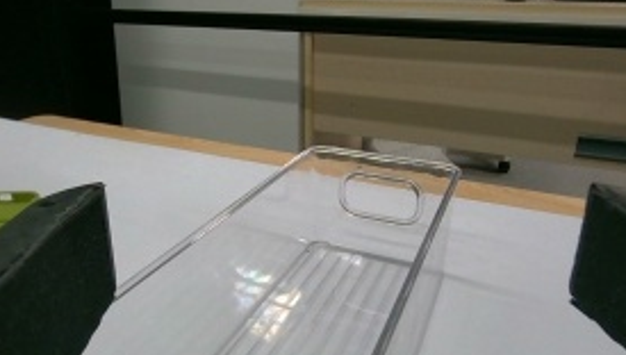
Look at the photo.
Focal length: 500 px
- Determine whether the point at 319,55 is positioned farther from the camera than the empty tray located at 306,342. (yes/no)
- Yes.
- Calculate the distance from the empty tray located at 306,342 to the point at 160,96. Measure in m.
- 1.703 m.
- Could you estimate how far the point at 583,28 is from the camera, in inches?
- 38.3 in.
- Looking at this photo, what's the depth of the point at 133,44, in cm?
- 179.8 cm.
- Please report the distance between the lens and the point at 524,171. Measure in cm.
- 216.5 cm.
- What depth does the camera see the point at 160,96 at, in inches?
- 71.6 in.
